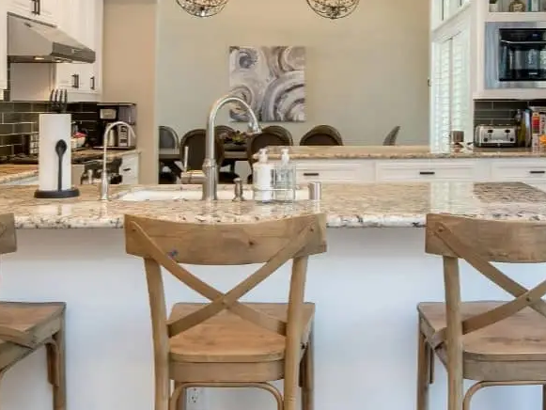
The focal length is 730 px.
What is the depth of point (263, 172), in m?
2.479
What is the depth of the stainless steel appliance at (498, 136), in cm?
583.2
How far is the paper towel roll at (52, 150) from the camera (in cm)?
254.9
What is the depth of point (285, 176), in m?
2.475
